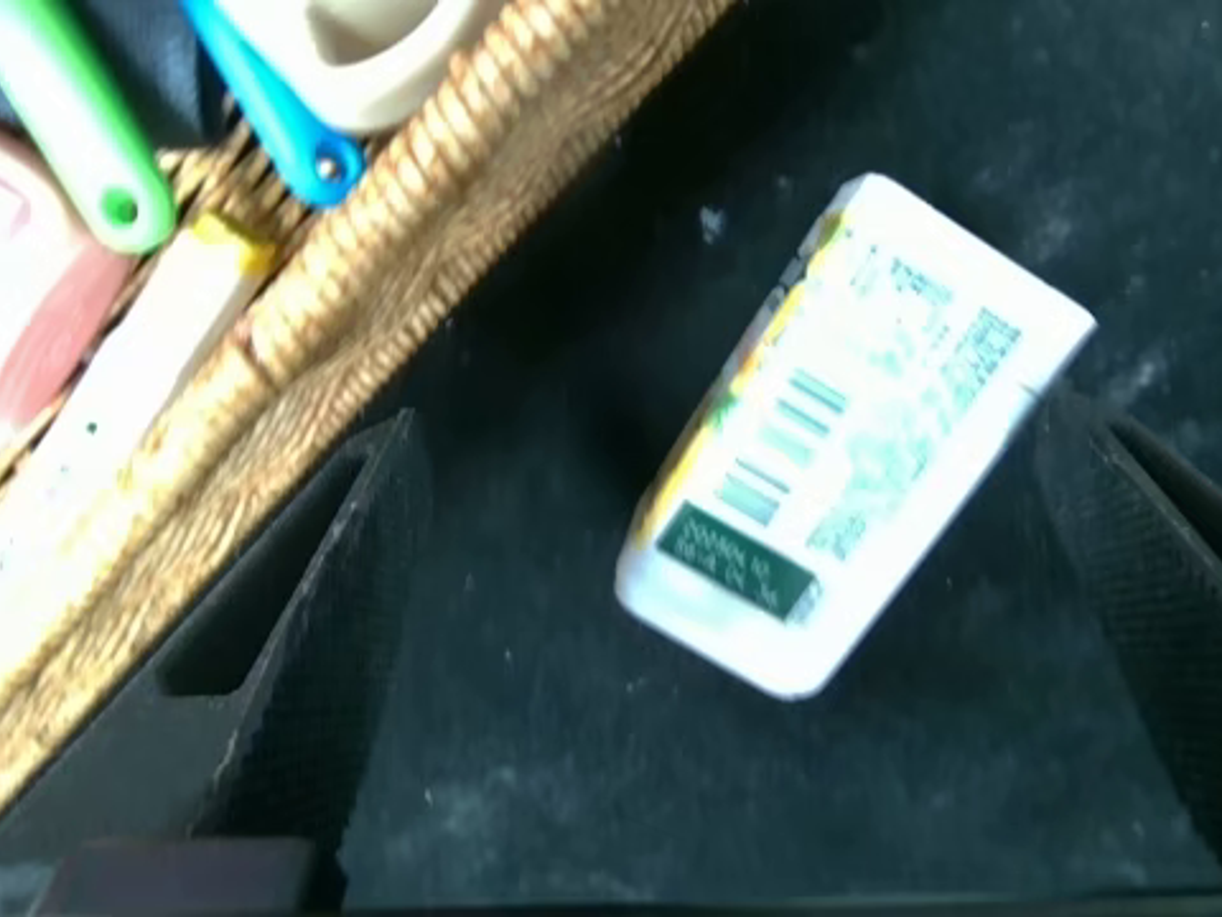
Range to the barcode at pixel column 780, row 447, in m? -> 0.128 metres
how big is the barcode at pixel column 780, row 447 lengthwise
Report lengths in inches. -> 1.0 inches
